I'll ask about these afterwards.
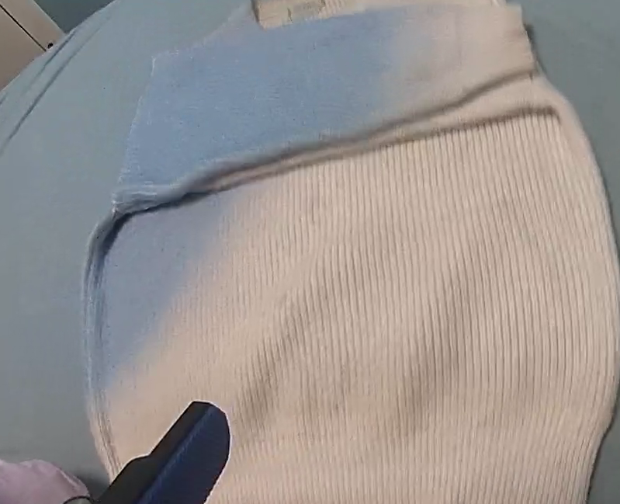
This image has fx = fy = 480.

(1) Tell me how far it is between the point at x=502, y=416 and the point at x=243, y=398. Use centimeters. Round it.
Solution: ~19 centimetres
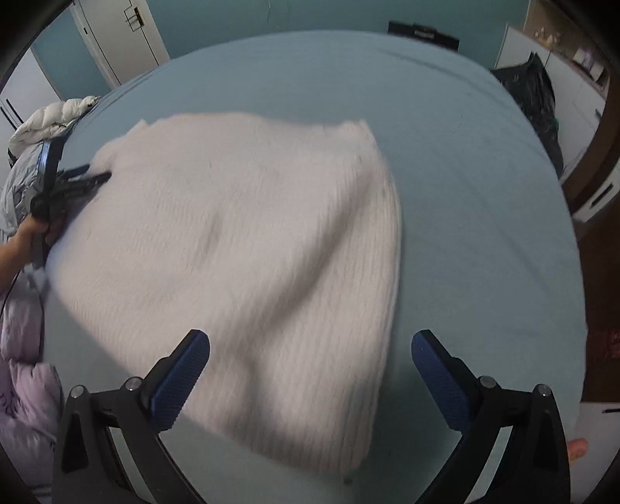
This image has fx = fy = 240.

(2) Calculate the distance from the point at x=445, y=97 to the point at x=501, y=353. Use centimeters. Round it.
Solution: ~46 centimetres
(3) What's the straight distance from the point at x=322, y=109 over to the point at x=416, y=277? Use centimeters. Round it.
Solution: ~28 centimetres
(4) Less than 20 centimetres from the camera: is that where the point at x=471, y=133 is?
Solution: No
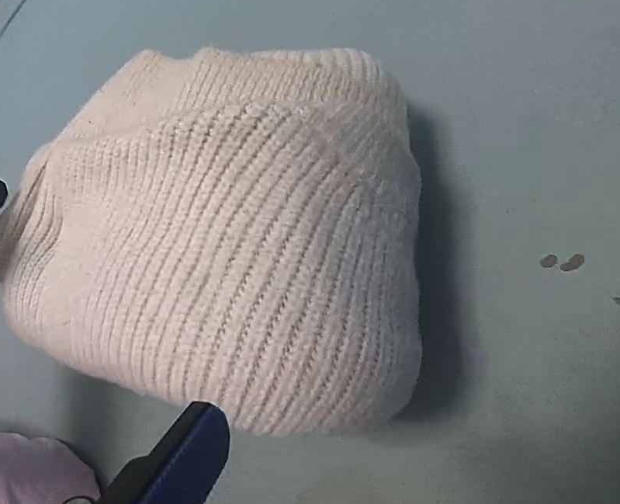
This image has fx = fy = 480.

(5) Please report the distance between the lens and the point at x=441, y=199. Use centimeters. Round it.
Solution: ~28 centimetres
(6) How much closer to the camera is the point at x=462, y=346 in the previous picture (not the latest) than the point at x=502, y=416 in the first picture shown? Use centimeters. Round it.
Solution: 11 centimetres
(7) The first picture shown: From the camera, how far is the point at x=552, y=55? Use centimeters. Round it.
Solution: ~35 centimetres
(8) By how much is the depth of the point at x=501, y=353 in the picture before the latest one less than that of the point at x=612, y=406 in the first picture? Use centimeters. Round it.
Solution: 8 centimetres
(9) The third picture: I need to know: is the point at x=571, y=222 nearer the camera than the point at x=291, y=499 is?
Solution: Yes
